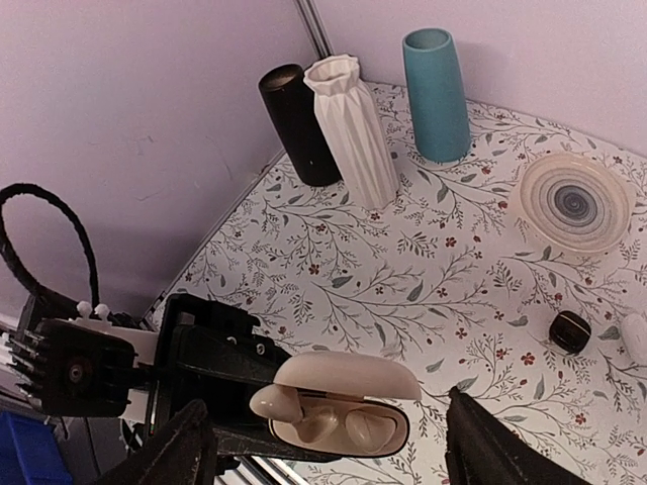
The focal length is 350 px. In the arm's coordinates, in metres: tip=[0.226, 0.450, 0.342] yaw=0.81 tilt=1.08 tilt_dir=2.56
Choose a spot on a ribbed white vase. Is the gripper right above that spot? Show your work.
Ribbed white vase: pixel (345, 105)
Where the gripper would land: (353, 423)
Error right in the picture ≈ -0.014 m
Error up in the picture ≈ 0.344 m
Picture right, in the arm's axes = (cos(yaw), sin(yaw)) = (cos(0.81), sin(0.81)) = (0.689, 0.724)
Picture up, in the arm's axes = (-sin(yaw), cos(yaw)) = (-0.724, 0.689)
Move = error right × picture right + error up × picture up = -0.014 × (0.689, 0.724) + 0.344 × (-0.724, 0.689) = (-0.259, 0.227) m
New position = tip + move = (0.226, 0.450) + (-0.259, 0.227) = (-0.033, 0.677) m
Distance to move = √((-0.259)² + 0.227²) = 0.344 m
Lined up (within 0.02 m)? 0.344 ≥ 0.02, so no
